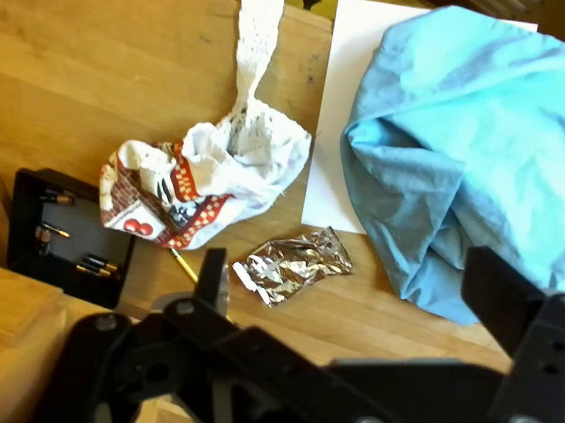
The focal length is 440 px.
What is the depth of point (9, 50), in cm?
55.4
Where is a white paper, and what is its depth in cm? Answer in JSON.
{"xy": [352, 62], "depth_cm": 49.8}
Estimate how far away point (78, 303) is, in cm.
53.5
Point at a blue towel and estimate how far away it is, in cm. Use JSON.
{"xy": [515, 141], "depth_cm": 45.0}
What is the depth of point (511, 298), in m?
0.13
